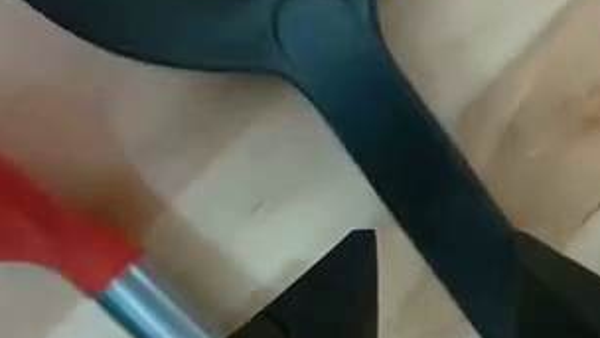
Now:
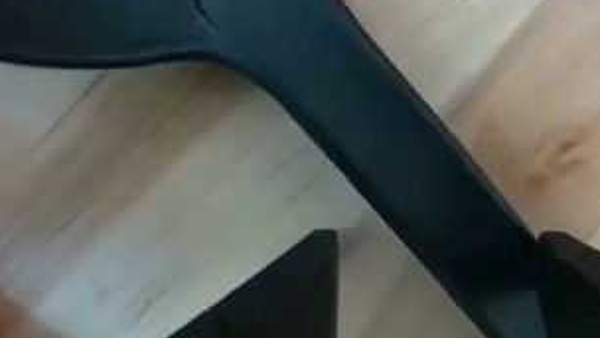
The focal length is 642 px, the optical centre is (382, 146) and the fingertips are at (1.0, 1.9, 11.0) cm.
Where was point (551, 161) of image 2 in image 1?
out of view
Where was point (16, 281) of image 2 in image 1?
[162, 177]
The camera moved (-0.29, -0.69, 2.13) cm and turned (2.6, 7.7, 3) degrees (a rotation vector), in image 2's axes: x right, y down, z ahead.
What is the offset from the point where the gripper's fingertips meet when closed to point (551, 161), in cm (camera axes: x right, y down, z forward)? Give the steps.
Match in image 1: out of view, so can't triangulate
Depth by eye ≈ 11.4 cm
Right of the camera = (x - centre x) · depth / focal length = (551 - 382) · 11.4 / 642 = 3.0 cm
Down from the camera = (y - centre y) · depth / focal length = (161 - 146) · 11.4 / 642 = 0.3 cm
From the fingertips = (right, down, depth) - fingertips = (3.0, 0.3, 11.4) - (1.0, 1.9, 11.0) = (2.0, -1.6, 0.4) cm
Would the fingertips close on that exact spot? maybe
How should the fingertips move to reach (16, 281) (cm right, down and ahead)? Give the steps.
Match in image 1: (162, 177)
Lens distortion: small
With the camera's turn undone = (162, 177) rotated by (-2.6, -7.7, -3) degrees = (62, 224)
Disparity in y = 224 - 281 = -57 px
Pixels from centre = 224 - 146 = 78 px
Depth = (focal length · move down - pixels from centre · move ahead) / disparity = (642 · (-0.69) - 78 · 2.13) / (-57) = (-442.98 - 166.14) / (-57) = -609.12 / (-57) = 10.7 cm
Right of the camera = (x - centre x) · depth / focal length = (16 - 382) · 10.7 / 642 = -6.1 cm
Down from the camera = (y - centre y) · depth / focal length = (281 - 146) · 10.7 / 642 = 2.2 cm
From the fingertips = (right, down, depth) - fingertips = (-6.1, 2.2, 10.7) - (1.0, 1.9, 11.0) = (-7.1, 0.3, -0.3) cm
Would the fingertips close on that exact spot? no
